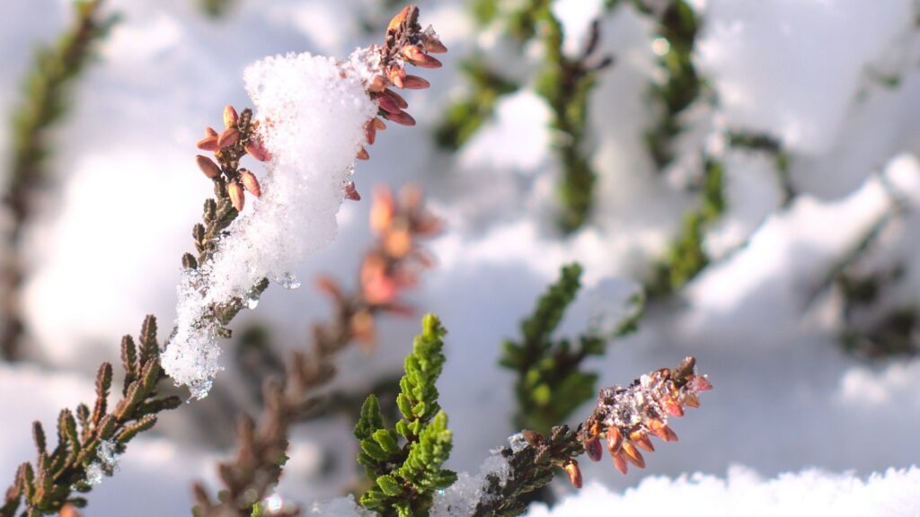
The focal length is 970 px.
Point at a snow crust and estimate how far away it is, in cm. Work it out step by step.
Pixel: (287, 201)
Edges: (185, 383), (340, 64)
Span in the image = √((340 - 185)² + (383 - 64)²) = 355 px
Actual span ≈ 4.3 cm
Distance from the camera = focal length × actual span / span in the image = 970 × 4.3 / 355 = 11.7 cm
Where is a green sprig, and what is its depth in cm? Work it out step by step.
Pixel: (558, 357)
Edges: (528, 427), (579, 267)
Span in the image = √((579 - 528)² + (427 - 267)²) = 168 px
Actual span ≈ 2.9 cm
Distance from the camera = focal length × actual span / span in the image = 970 × 2.9 / 168 = 16.7 cm
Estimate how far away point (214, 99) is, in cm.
20.9
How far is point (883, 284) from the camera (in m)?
0.201
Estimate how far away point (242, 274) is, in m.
0.117
